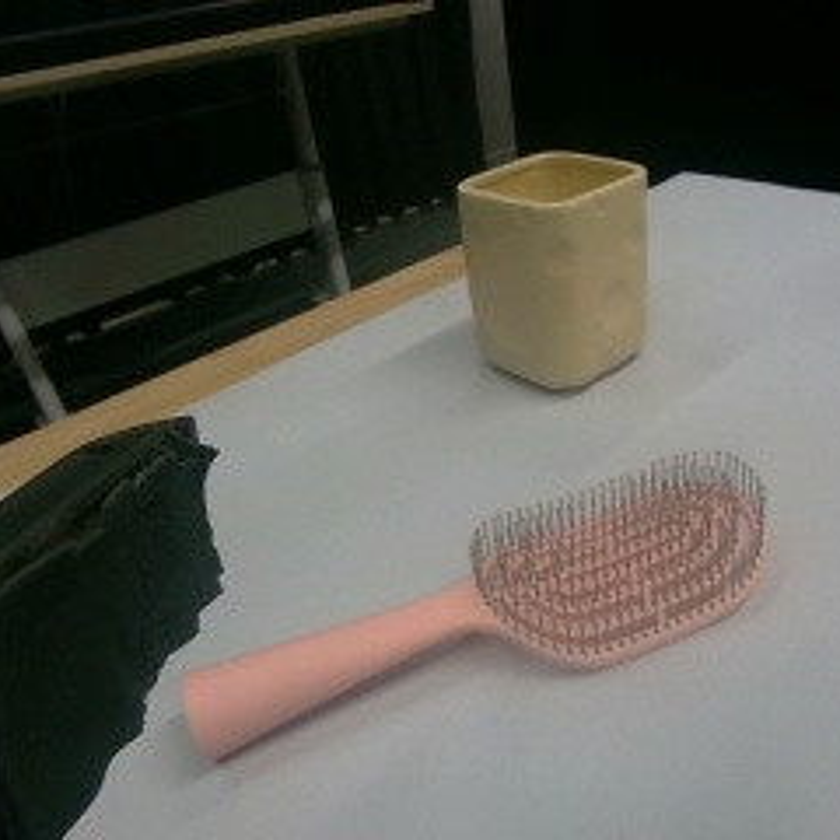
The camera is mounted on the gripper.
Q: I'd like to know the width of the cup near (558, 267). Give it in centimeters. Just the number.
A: 9.9
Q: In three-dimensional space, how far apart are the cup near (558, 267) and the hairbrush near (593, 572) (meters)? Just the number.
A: 0.162
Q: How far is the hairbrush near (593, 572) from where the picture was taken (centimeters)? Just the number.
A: 29.7
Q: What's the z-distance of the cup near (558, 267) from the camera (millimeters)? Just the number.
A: 385
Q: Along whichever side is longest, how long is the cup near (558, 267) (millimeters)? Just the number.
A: 140
